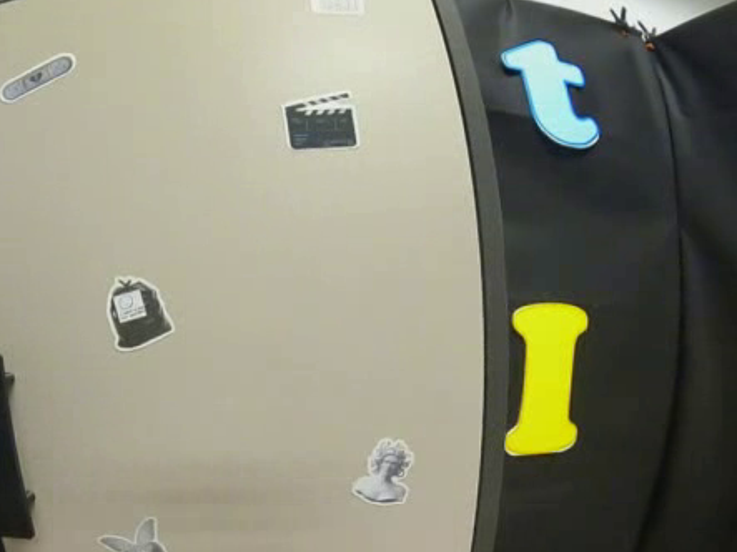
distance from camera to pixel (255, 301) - 0.333 meters
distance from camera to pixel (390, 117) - 0.350 meters
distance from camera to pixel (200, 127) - 0.337 meters
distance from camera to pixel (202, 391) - 0.326 meters
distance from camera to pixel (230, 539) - 0.322 meters
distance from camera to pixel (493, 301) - 0.351 meters
